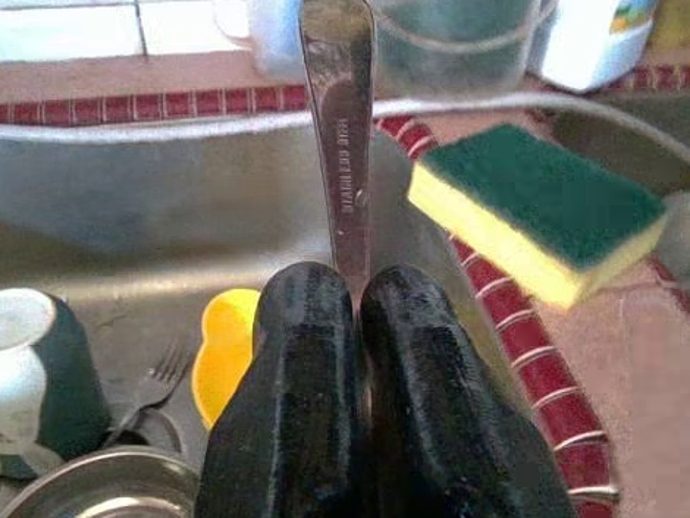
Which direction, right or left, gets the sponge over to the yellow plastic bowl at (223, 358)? left
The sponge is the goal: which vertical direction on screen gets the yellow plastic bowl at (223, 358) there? up
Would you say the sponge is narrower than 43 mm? no
